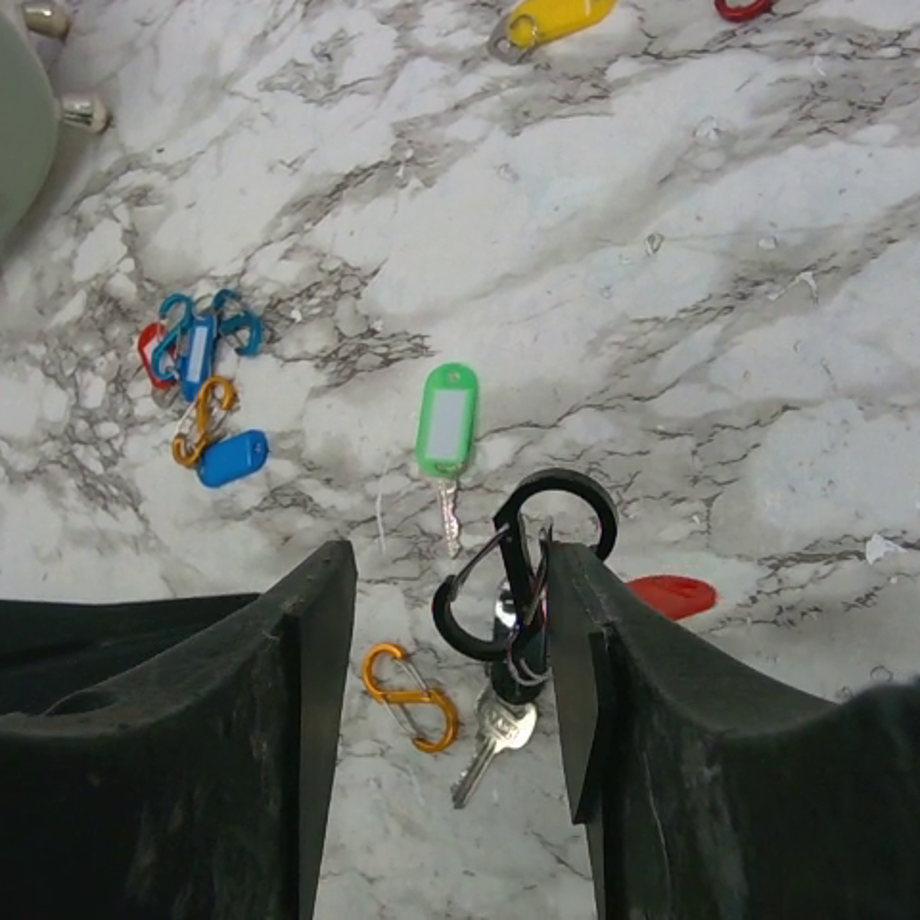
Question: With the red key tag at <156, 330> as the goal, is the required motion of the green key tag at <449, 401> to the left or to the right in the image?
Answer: left

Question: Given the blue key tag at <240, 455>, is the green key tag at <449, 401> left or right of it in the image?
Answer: right

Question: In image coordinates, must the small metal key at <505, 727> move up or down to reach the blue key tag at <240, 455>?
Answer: up

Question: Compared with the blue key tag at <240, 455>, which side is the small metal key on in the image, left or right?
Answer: right

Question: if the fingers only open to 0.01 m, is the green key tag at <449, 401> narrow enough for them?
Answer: no

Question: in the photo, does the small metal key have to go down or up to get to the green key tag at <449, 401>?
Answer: up

